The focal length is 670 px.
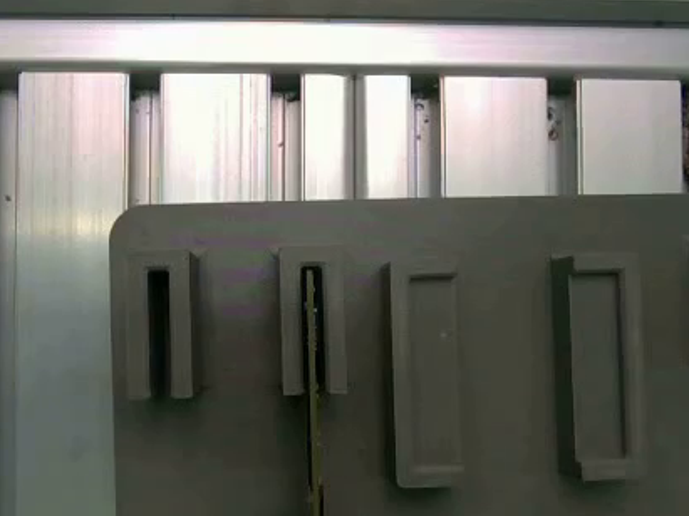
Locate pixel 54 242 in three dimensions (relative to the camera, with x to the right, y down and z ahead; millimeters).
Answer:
(-81, -5, 178)

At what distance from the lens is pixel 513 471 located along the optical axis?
0.591 ft

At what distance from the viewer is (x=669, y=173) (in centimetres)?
20.0

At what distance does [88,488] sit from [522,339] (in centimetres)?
12.5

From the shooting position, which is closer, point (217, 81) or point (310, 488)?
point (310, 488)

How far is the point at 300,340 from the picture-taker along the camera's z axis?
0.522 feet

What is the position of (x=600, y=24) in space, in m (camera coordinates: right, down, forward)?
(0.075, -0.068, 0.206)

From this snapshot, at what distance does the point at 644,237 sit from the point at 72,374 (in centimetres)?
16.2

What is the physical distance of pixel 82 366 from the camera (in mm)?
175

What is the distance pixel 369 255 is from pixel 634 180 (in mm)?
82

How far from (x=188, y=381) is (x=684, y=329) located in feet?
0.444

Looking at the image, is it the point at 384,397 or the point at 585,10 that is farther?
the point at 585,10

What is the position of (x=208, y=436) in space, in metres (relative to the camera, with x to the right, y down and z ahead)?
(-0.036, 0.047, 0.171)

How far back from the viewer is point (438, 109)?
0.645ft

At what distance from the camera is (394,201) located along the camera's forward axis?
0.597ft

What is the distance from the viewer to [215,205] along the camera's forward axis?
0.577 feet

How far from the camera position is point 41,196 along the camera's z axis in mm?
178

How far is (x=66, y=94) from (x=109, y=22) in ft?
0.079

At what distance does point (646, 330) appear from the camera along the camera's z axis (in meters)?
0.188

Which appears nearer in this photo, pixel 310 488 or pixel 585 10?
pixel 310 488

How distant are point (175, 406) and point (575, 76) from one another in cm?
14.7
